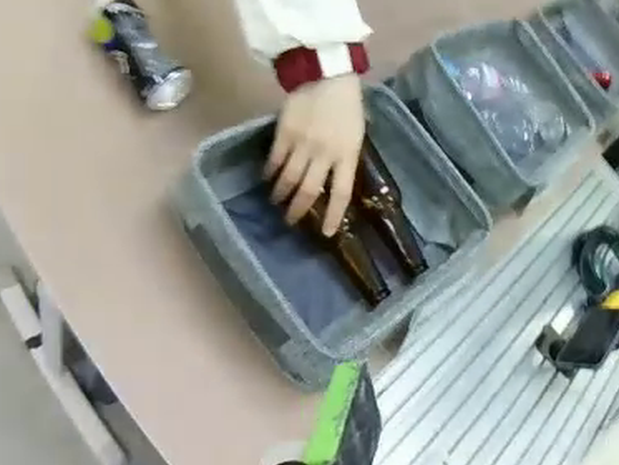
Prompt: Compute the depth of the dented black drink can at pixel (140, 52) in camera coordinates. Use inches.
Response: 22.3in

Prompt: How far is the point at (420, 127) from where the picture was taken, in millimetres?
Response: 655mm

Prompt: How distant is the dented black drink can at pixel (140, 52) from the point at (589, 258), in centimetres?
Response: 83.0cm

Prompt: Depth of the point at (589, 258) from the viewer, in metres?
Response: 0.998m

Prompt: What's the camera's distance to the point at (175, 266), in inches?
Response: 21.2in

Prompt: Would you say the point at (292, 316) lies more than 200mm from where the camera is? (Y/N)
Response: Y

